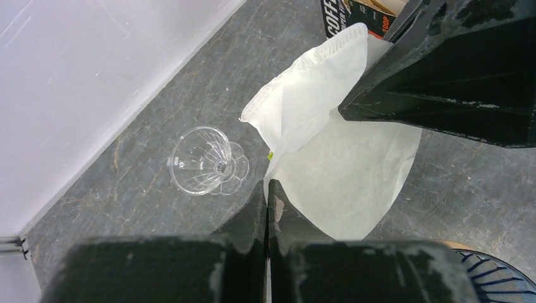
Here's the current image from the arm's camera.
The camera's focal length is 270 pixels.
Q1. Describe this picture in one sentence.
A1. Black gripper fingers hold a white paper coffee filter above a scuffed grey surface, with a clear glass cup, part of a printed box and the edge of a wire basket nearby.

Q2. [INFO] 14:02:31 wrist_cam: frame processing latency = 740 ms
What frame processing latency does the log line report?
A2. The log reports a latency of 740 ms.

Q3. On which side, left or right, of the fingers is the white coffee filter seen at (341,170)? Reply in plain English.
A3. Going by the photo, right.

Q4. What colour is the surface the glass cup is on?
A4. Dark grey

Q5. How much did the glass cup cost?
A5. I can't tell its price from the photo.

